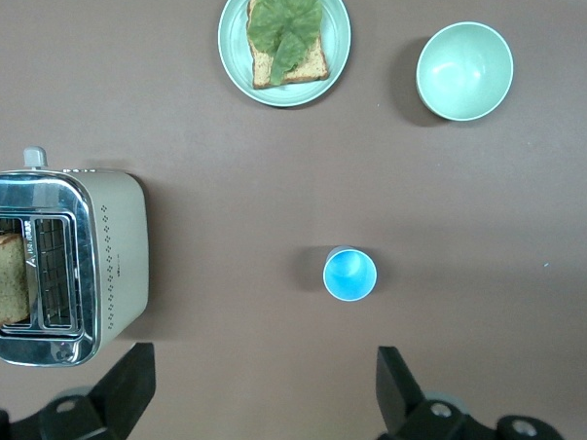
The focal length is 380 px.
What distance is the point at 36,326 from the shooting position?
1.554 ft

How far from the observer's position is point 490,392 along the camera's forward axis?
0.652 m

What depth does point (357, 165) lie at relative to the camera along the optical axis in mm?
608

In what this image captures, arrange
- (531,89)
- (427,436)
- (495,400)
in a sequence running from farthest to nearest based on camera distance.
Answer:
(495,400)
(531,89)
(427,436)

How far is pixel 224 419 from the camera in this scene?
66.9cm

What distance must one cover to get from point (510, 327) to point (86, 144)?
0.772 metres

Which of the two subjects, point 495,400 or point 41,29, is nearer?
point 41,29

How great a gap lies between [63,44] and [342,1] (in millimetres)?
443

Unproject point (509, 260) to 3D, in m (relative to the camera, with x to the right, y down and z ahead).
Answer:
(0.357, 0.067, 0.622)

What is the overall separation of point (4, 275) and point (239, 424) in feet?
1.486

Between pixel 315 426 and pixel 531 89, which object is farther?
pixel 315 426

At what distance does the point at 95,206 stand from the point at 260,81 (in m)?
0.297

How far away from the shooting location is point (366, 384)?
0.655 m

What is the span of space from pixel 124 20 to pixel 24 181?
30.7 centimetres

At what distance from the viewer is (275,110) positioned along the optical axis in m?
0.600

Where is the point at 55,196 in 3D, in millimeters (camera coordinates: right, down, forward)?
(-284, -28, 444)

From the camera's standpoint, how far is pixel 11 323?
46.1 cm

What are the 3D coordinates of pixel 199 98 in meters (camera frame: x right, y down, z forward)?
(-0.150, -0.193, 0.599)

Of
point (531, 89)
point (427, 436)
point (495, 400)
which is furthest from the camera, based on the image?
point (495, 400)

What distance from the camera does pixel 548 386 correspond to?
649 millimetres

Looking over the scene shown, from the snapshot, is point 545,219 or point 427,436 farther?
point 545,219

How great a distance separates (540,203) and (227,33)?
1.853ft

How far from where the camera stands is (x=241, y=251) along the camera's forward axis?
2.066 ft
